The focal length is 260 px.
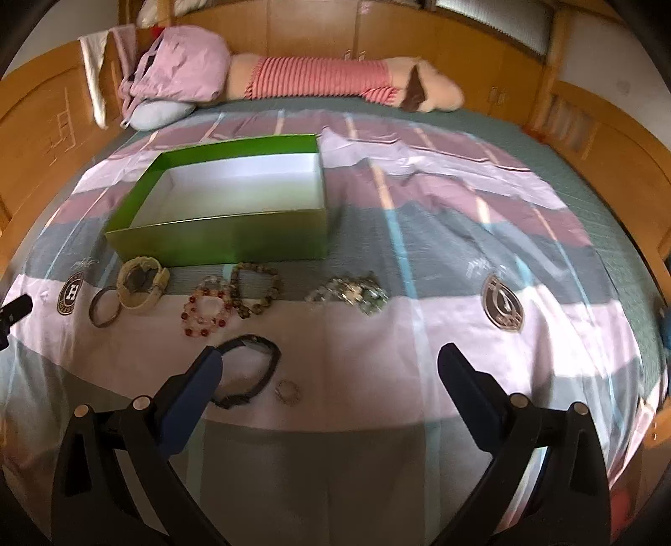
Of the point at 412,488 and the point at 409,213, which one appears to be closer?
the point at 412,488

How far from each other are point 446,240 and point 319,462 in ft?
0.963

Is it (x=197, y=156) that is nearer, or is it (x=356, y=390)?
(x=356, y=390)

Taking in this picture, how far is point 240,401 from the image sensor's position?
0.195m

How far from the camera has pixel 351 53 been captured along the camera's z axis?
2.698ft

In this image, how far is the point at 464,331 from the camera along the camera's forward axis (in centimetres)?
25.0

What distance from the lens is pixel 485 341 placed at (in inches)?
9.54

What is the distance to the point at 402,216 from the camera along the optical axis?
0.357 meters

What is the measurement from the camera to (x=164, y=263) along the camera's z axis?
271mm

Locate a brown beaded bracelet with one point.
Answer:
(254,288)

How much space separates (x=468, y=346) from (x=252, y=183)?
0.386 metres

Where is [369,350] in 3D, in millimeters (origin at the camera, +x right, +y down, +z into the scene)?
(36, 72, 235)

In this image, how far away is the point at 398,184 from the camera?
376 mm

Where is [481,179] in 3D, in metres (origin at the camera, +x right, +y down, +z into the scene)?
(0.327, -0.206, 0.470)

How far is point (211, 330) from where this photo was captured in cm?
23.7

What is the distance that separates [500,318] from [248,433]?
0.292 m

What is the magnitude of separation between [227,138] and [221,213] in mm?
301

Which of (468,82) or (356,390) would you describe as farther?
(468,82)
